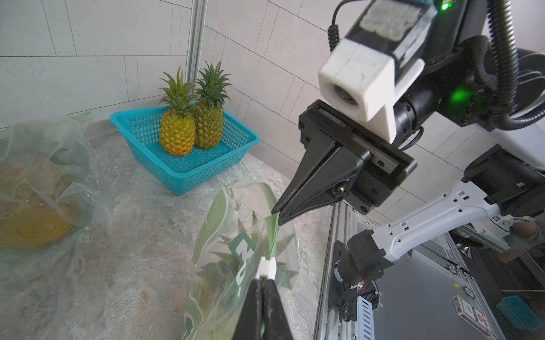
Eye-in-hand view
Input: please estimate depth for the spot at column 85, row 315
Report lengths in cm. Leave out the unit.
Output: 28.8
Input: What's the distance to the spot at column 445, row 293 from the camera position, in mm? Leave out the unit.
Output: 618
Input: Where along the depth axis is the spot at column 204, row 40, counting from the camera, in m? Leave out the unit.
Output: 0.671
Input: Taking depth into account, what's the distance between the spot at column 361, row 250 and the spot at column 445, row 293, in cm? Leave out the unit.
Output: 45.5
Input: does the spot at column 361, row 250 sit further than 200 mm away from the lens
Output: Yes.
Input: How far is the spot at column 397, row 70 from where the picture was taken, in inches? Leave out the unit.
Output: 3.6
